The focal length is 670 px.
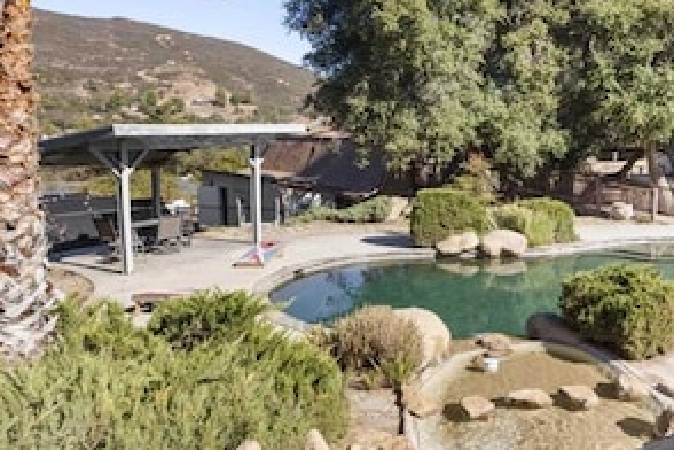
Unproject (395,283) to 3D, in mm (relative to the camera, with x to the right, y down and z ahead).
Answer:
(1377, 1282, 14763)

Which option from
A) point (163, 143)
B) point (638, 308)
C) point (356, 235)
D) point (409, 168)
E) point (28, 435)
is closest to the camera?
point (28, 435)

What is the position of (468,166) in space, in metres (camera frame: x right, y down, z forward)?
(4.55, -1.99, 22.15)

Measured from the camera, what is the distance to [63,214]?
18.7 m

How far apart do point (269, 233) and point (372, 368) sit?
11663 millimetres

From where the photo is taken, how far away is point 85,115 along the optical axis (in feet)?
142

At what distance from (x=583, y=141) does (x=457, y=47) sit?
5.85 meters

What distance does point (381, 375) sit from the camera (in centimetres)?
840

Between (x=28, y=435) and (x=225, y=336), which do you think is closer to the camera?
(x=28, y=435)

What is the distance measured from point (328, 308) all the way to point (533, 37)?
1319cm

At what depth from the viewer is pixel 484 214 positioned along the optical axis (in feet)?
57.3

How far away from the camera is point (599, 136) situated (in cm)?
2200

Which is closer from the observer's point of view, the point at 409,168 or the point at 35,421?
the point at 35,421

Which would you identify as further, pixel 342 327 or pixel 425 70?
pixel 425 70

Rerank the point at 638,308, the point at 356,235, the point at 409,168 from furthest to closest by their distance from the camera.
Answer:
1. the point at 409,168
2. the point at 356,235
3. the point at 638,308

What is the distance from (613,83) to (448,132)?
5.73 metres

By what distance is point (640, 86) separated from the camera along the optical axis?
19905mm

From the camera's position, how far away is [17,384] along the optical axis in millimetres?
4618

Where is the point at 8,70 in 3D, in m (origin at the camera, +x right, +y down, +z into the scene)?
(-1.95, -0.96, 4.52)

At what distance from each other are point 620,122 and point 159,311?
57.3ft

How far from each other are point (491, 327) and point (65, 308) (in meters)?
7.28

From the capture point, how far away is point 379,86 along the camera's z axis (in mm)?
21311

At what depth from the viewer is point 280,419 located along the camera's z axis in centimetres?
548
